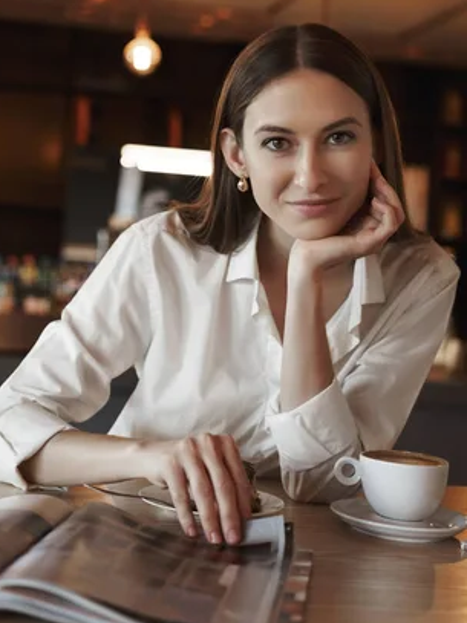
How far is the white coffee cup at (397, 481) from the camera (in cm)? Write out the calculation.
Edges: (332, 471), (446, 488)
Actual size ≈ 12.4 cm
Size in pixels = √((446 − 332)² + (488 − 471)²) = 115 px
Focal length ≈ 1090 px
Depth = focal length × actual size ÷ size in pixels = 1090 × 12.4 ÷ 115 = 117.5 cm
